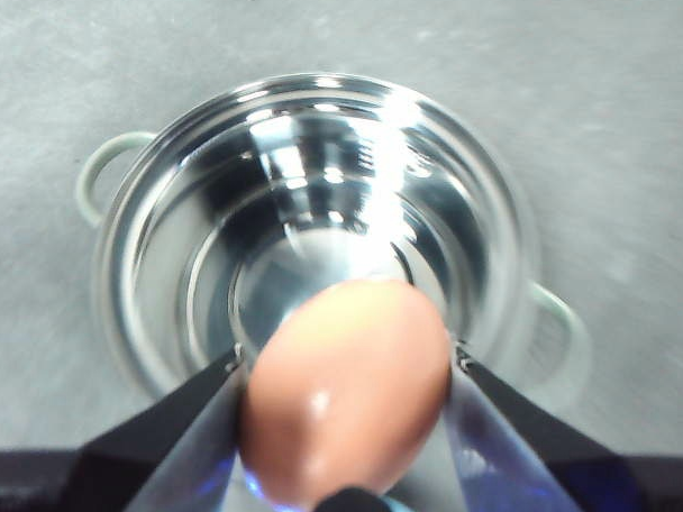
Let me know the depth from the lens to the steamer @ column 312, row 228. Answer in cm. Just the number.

37.8

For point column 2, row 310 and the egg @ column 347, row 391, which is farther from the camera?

point column 2, row 310

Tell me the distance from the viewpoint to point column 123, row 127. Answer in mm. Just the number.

468

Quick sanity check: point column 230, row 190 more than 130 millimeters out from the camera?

yes

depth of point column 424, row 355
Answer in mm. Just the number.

111

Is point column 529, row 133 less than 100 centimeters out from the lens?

yes

